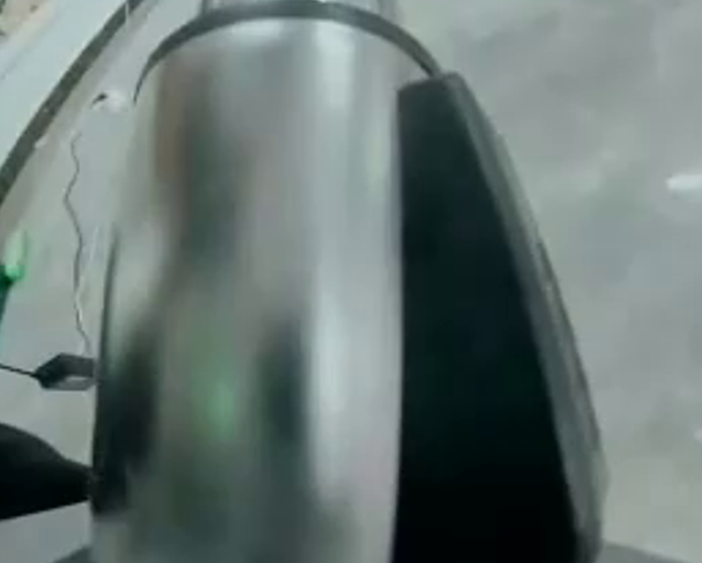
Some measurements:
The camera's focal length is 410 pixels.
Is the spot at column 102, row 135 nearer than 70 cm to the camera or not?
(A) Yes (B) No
(B)
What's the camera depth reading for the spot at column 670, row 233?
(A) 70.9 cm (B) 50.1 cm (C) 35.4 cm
(B)
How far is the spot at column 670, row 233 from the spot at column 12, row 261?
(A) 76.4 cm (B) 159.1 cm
(B)
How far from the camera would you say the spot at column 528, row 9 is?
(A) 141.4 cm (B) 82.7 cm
(B)
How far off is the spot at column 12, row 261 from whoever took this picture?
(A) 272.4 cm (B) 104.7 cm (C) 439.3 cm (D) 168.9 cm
(B)
